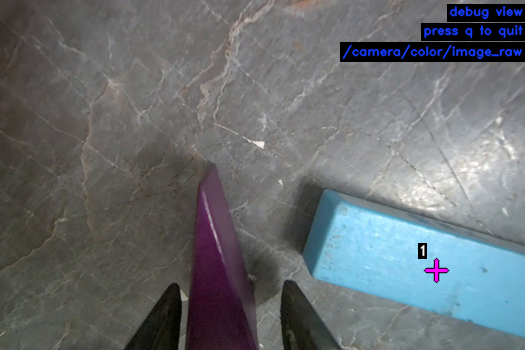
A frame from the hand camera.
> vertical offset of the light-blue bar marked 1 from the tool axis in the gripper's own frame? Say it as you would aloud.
up: two centimetres
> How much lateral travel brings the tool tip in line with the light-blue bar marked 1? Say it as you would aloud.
right: seven centimetres
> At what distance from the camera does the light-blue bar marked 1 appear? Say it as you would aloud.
eight centimetres
